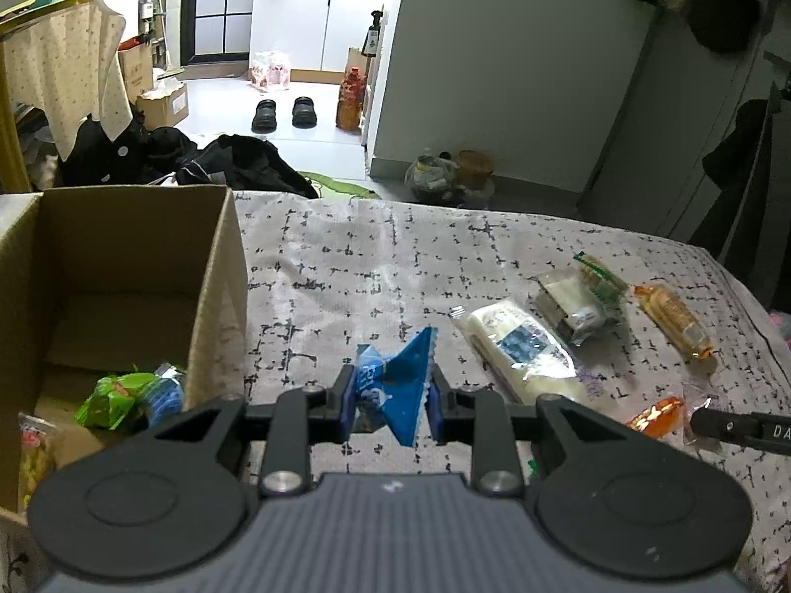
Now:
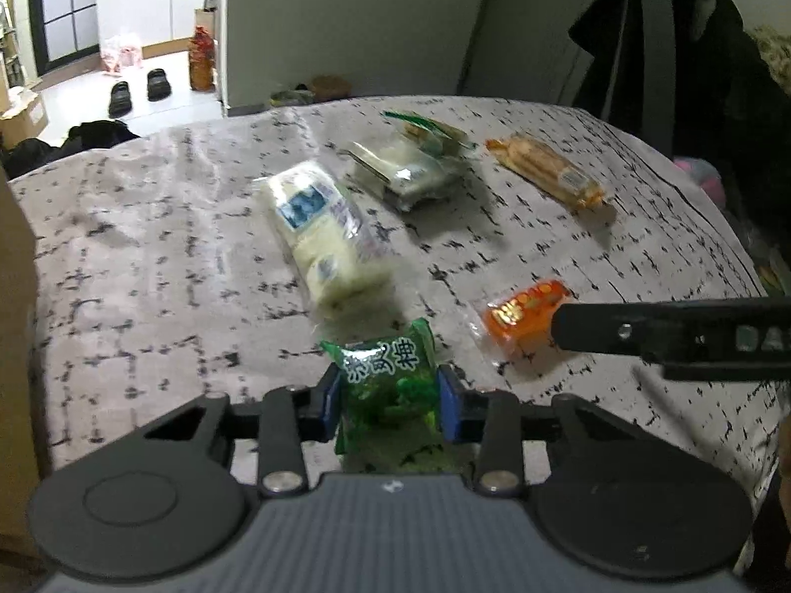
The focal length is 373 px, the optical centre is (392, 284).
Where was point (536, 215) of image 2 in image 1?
[660, 360]
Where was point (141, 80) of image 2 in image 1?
[287, 103]
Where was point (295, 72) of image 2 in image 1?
[441, 138]
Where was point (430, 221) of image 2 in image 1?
[587, 354]
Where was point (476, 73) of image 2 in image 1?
[607, 176]
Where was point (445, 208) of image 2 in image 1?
[598, 343]
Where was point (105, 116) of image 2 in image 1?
[250, 129]
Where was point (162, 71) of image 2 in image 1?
[310, 100]
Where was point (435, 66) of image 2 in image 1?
[571, 161]
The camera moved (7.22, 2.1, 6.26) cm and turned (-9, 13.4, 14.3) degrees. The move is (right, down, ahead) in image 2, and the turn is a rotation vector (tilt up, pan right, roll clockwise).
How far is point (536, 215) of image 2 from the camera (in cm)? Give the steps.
In image 1: (660, 360)
Lens distortion: too large to triangulate
Depth by eye ≈ 26.6 cm
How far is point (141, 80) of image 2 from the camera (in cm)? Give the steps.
In image 1: (287, 103)
Lens distortion: too large to triangulate
Depth by eye ≈ 133.7 cm
